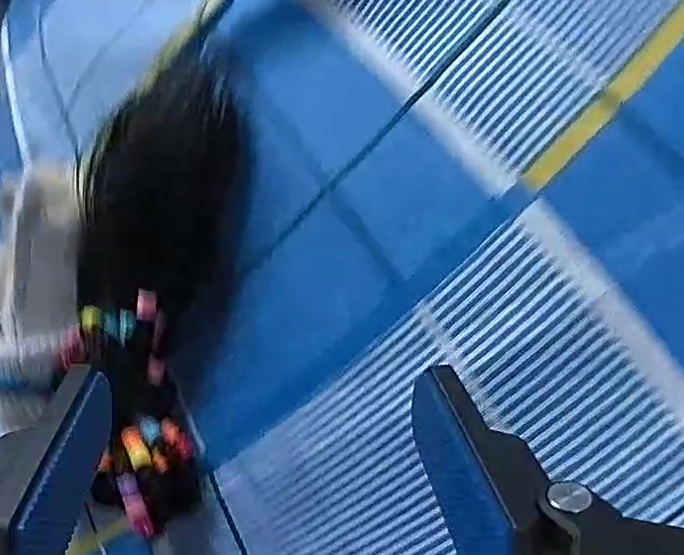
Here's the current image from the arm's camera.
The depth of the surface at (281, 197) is 0.206 m.
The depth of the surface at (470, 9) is 0.175 m.
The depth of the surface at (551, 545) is 0.080 m.
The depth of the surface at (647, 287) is 0.136 m.
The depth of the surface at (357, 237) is 0.187 m.
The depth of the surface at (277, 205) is 0.206 m.
